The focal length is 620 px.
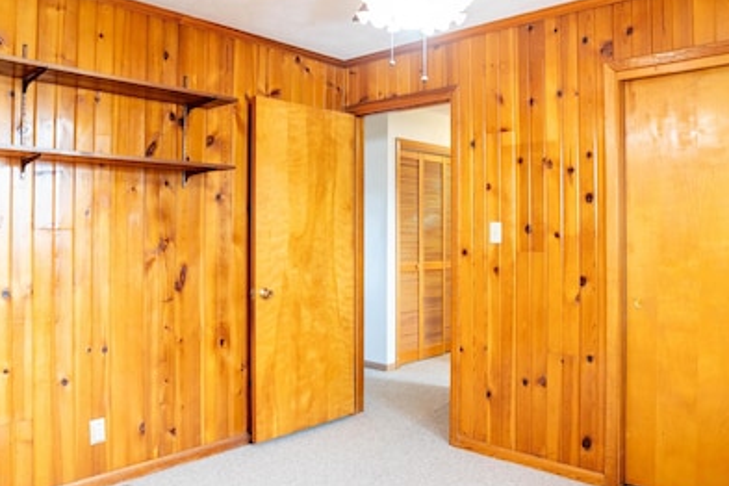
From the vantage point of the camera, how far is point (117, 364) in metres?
3.06

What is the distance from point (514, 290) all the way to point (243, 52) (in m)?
2.05

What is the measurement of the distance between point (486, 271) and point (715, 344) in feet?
3.78

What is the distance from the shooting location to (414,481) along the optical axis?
9.95 feet

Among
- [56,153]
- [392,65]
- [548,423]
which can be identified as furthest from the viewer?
[392,65]

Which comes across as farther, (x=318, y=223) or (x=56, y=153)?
(x=318, y=223)

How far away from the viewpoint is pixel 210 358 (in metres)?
3.43

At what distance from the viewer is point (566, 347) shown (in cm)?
307

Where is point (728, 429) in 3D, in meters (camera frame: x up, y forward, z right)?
(-0.82, 2.66, 1.59)

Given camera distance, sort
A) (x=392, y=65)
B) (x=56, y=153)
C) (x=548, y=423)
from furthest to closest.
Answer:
(x=392, y=65) → (x=548, y=423) → (x=56, y=153)

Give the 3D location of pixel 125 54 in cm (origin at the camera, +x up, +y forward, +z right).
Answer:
(93, 307, -118)

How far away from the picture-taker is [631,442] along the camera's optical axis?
2932mm

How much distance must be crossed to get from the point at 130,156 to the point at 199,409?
141 cm

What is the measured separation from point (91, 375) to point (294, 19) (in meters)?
2.08

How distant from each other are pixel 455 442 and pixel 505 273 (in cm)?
103

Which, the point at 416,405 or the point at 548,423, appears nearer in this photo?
the point at 548,423

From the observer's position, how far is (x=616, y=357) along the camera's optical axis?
2905mm

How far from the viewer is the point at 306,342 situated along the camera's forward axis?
12.5ft

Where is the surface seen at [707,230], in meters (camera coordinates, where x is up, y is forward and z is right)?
(0.05, 2.72, 1.53)

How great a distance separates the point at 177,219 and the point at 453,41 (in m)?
1.83

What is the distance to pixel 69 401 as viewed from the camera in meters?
2.90

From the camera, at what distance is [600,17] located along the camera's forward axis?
2.99 meters

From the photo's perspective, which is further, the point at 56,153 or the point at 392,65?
the point at 392,65
